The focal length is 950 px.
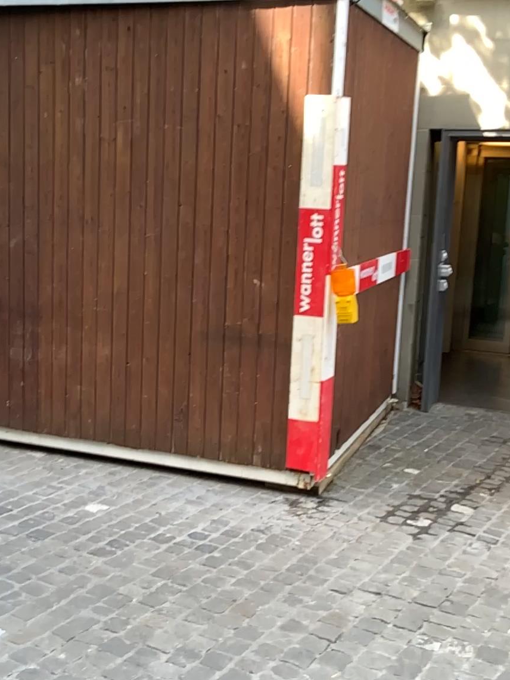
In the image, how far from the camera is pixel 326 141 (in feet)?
14.9

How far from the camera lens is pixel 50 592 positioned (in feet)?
11.2

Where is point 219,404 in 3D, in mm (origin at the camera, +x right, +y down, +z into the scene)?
(-175, 321, 4722)

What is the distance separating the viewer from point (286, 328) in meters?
4.52

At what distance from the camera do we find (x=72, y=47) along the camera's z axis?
470 centimetres

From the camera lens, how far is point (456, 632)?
10.9ft

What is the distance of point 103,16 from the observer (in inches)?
182

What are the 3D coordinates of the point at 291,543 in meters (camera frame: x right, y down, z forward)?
(0.15, 0.85, 4.03)

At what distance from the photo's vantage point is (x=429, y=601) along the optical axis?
11.7 ft

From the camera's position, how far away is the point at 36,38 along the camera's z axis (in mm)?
4764

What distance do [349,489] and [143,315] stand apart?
4.39 ft

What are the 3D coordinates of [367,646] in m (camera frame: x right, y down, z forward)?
(0.37, 1.01, 3.19)

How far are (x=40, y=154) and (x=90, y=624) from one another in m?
2.55

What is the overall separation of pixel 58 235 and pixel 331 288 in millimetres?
1463

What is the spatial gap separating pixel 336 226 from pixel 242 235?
45 centimetres

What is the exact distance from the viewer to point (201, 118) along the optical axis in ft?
14.8
